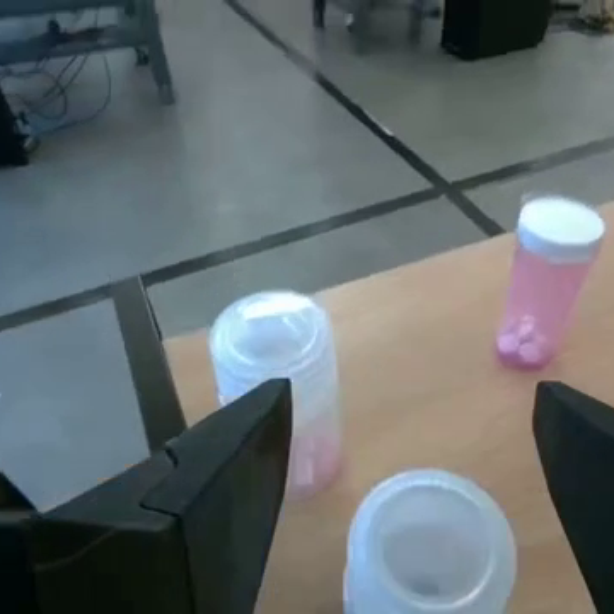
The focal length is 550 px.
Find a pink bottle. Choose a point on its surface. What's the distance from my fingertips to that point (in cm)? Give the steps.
Where the fingertips would meet: pixel (425, 408), depth ≈ 11.0 cm
Pink bottle: pixel (561, 227), depth ≈ 18.0 cm
Forward = object depth − fingertip depth = 18.0 − 11.0 = 7.0 cm
Right of the fingertips ≈ 5.1 cm
Down from the fingertips ≈ -4.6 cm
Distance = √(forward² + right² + down²) = √(7.0² + 5.1² + (-4.6)²) = 9.8 cm
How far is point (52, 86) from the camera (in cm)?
253.3
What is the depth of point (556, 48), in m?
3.173
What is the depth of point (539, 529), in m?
0.168
